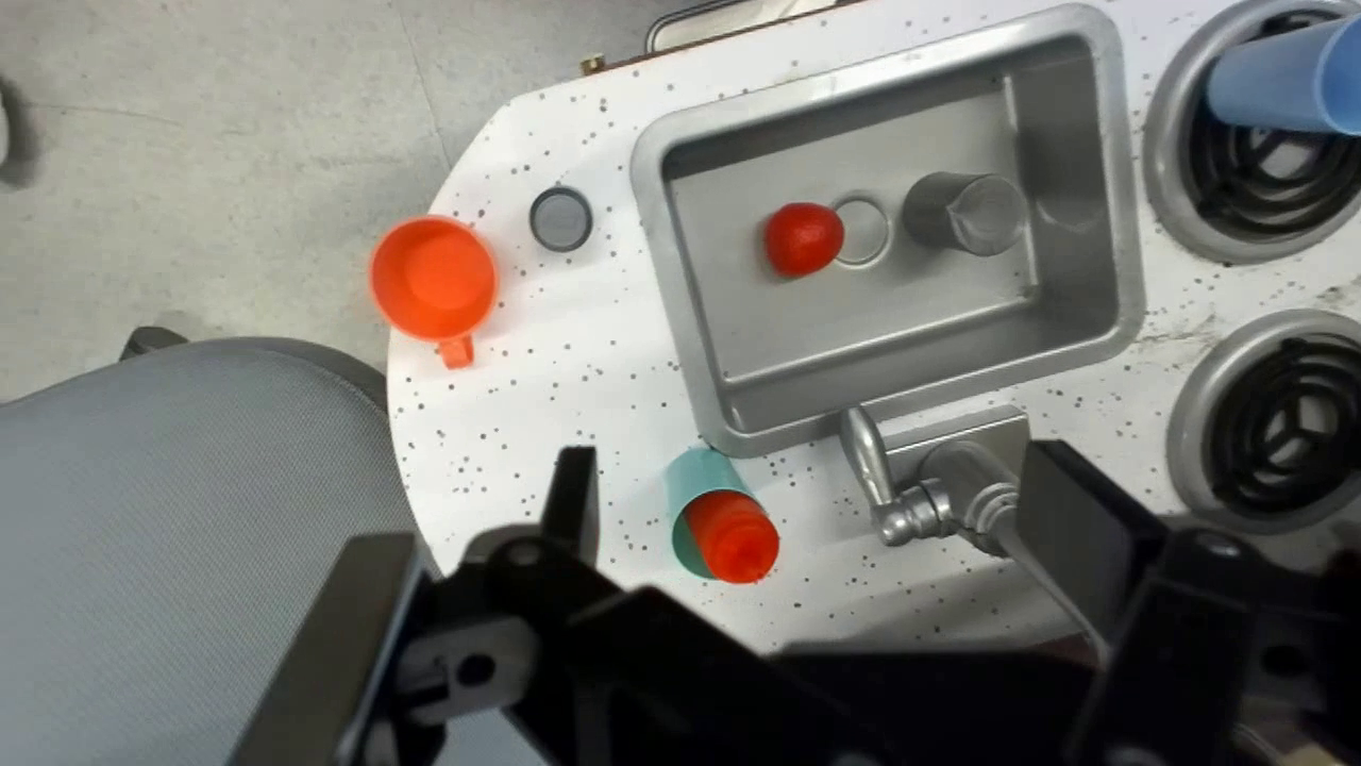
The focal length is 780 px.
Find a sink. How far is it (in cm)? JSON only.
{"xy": [734, 425], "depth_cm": 42.2}
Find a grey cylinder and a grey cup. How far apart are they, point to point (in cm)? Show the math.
Grey cylinder: pixel (559, 219), depth ≈ 33.7 cm
Grey cup: pixel (962, 212), depth ≈ 40.5 cm
Offset across the image ≈ 20.0 cm
Depth offset = 40.5 - 33.7 = 6.8 cm
Straight-line distance = √(offset across the image² + depth offset²) = √(20.0² + 6.8²) = 21.1 cm
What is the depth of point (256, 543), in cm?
52.2
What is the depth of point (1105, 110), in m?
0.39
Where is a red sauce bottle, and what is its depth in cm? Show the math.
Location: (734, 538)
Opposite edges: (713, 492), (757, 579)
Apparent size = √((757 - 713)² + (579 - 492)²) = 97 px
Actual size ≈ 4.5 cm
Distance = focal length · actual size / apparent size = 780 · 4.5 / 97 = 36.2 cm
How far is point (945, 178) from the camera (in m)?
0.44
